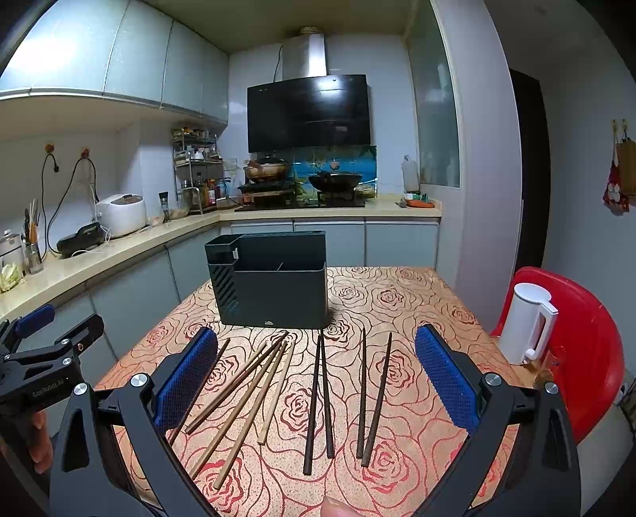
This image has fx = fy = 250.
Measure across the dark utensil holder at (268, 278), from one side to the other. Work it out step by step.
True span ≈ 17.0 cm
Opposite edges: (265, 233), (268, 326)
Span in the image = √((268 − 265)² + (326 − 233)²) = 93 px
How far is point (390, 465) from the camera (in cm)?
17.5
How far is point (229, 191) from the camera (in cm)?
170.0
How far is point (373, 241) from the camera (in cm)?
120.2
